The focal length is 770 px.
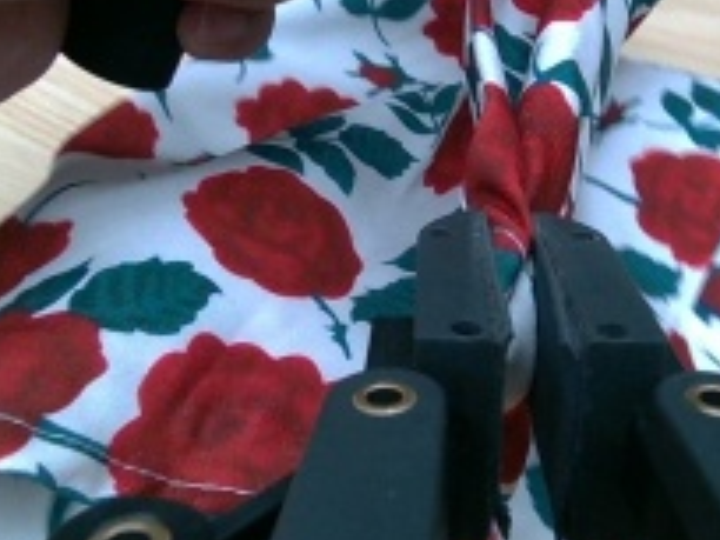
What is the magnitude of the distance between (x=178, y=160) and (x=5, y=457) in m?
0.083

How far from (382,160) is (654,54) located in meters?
0.132

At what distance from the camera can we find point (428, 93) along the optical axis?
0.209 m

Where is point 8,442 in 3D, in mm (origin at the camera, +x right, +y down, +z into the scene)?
(-68, 34, 159)

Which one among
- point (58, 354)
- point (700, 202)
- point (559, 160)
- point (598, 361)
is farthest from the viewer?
point (700, 202)

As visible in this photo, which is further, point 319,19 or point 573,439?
point 319,19

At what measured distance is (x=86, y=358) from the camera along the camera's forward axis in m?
0.171

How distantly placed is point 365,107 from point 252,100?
1.22 inches

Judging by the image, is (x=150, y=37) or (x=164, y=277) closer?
(x=150, y=37)

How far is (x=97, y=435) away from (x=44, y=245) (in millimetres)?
53

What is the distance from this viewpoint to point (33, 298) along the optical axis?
18.0 cm

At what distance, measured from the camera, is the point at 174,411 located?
0.552 ft

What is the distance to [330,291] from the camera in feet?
0.602

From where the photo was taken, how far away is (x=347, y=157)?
20.0 cm

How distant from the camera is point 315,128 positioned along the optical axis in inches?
8.07

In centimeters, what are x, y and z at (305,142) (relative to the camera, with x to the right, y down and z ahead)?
(-1.4, -3.4, 20.2)

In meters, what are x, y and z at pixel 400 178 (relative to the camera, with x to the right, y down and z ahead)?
(0.011, -0.024, 0.196)

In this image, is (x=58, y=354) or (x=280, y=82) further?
(x=280, y=82)

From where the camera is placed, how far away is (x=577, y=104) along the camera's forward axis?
144 millimetres

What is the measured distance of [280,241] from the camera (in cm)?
18.8

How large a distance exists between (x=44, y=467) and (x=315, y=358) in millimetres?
57

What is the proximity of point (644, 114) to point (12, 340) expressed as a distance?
179mm

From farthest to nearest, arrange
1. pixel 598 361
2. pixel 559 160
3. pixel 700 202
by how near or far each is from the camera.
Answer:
pixel 700 202
pixel 559 160
pixel 598 361
